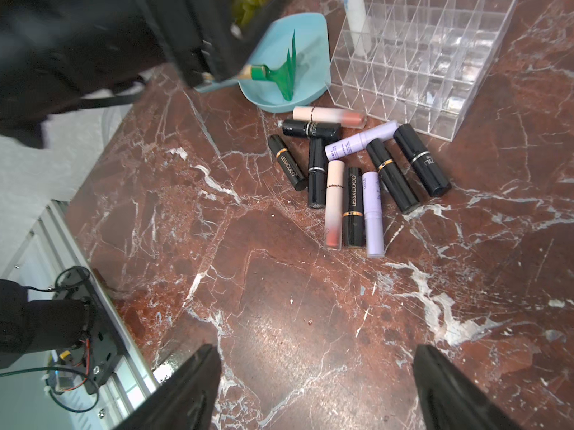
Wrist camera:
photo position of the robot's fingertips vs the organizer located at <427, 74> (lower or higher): lower
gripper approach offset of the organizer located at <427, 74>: 22.4 centimeters
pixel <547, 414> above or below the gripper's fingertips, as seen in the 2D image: below
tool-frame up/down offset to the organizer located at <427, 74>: 9.9 centimeters up
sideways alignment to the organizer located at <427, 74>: 11.3 centimeters to the right
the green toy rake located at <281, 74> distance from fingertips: 34.4 centimeters
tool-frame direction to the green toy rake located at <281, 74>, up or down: up
